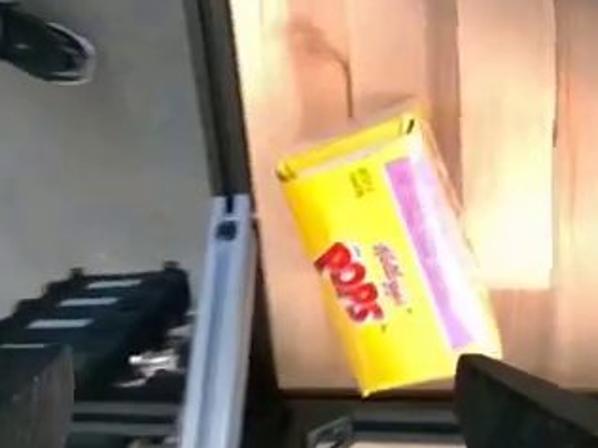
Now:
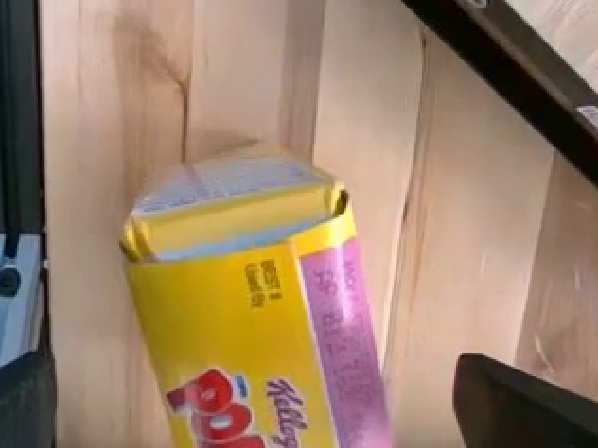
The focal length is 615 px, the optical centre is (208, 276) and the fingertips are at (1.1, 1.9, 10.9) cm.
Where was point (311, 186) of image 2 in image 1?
[392, 118]
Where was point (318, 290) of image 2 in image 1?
[400, 183]
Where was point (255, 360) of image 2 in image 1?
[363, 233]
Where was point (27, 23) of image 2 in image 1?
[226, 38]
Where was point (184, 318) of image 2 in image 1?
[316, 211]
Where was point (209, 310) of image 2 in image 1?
[330, 204]
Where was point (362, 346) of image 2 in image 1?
[433, 218]
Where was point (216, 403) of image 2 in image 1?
[342, 263]
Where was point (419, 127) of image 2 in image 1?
[559, 58]
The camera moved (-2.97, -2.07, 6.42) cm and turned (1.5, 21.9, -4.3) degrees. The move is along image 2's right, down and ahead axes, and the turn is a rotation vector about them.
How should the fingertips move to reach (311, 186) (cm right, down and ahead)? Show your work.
Match in image 1: (392, 118)
Lens distortion: small
Corrected for the turn = (392, 118) rotated by (-1.5, -21.9, 4.3) degrees = (162, 146)
Shift in x = 162 − 311 = -149 px
Pixels from centre = 162 − 208 = -46 px
Depth = (focal length × move right − pixels from centre × move ahead) / shift = (615 × (-2.97) − (-46) × 6.42) / (-149) = (-1826.55 − (-295.32)) / (-149) = -1531.23 / (-149) = 10.3 cm
Right of the camera = (x − centre x) × depth / focal length = (311 − 208) × 10.3 / 615 = 1.7 cm
Down from the camera = (y − centre y) × depth / focal length = (186 − 276) × 10.3 / 615 = -1.5 cm
Offset = (right, down, depth) − fingertips = (1.7, -1.5, 10.3) − (1.1, 1.9, 10.9) = (0.6, -3.4, -0.6) cm
If I closed now, would that point be between the fingertips? no
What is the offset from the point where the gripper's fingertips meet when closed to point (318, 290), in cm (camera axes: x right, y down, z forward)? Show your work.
Match in image 1: (400, 183)
Lens distortion: small
Corrected for the turn = (400, 183) rotated by (-1.5, -21.9, 4.3) degrees = (164, 209)
Shift in x = 164 − 318 = -154 px
Pixels from centre = 164 − 208 = -44 px
Depth = (focal length × move right − pixels from centre × move ahead) / shift = (615 × (-2.97) − (-44) × 6.42) / (-154) = (-1826.55 − (-282.48)) / (-154) = -1544.07 / (-154) = 10.0 cm
Right of the camera = (x − centre x) × depth / focal length = (318 − 208) × 10.0 / 615 = 1.8 cm
Down from the camera = (y − centre y) × depth / focal length = (290 − 276) × 10.0 / 615 = 0.2 cm
Offset = (right, down, depth) − fingertips = (1.8, 0.2, 10.0) − (1.1, 1.9, 10.9) = (0.7, -1.7, -0.9) cm
If I closed now, would that point be between the fingertips? no
